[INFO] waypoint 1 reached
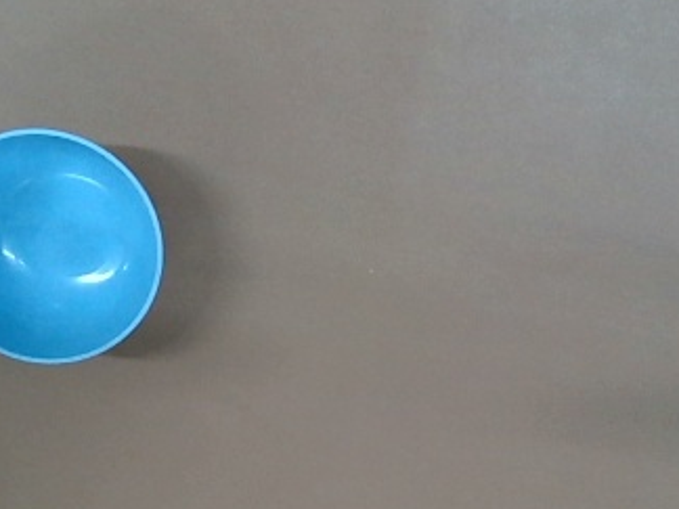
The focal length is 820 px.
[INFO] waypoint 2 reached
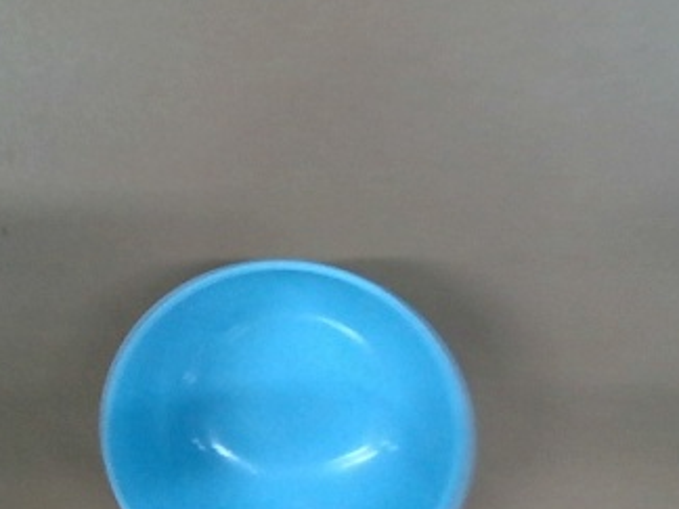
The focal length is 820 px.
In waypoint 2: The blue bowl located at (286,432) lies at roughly 345 mm from the camera.
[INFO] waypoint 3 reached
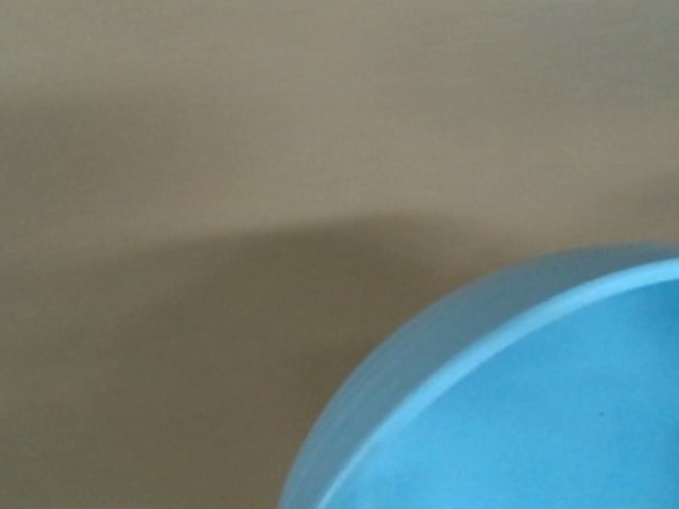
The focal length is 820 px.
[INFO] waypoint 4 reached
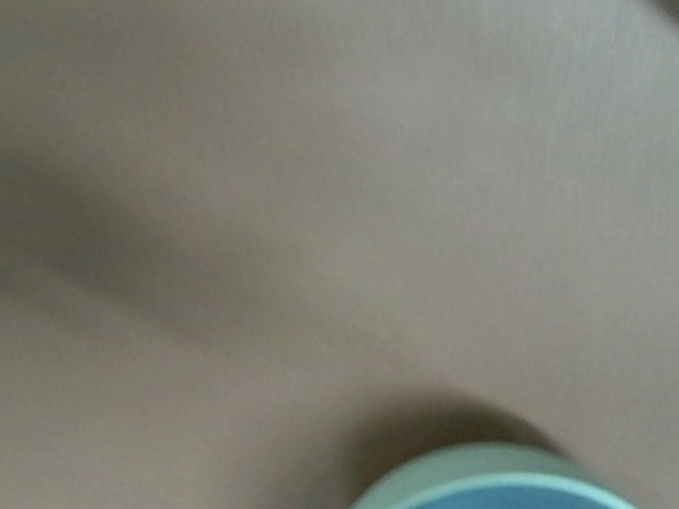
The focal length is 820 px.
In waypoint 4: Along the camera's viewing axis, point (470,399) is 308 mm out.
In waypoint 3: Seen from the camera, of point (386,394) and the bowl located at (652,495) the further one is the bowl located at (652,495).
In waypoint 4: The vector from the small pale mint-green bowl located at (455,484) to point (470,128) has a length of 118 mm.
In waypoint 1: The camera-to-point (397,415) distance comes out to 536 mm.
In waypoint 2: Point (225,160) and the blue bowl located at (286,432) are 118 mm apart.
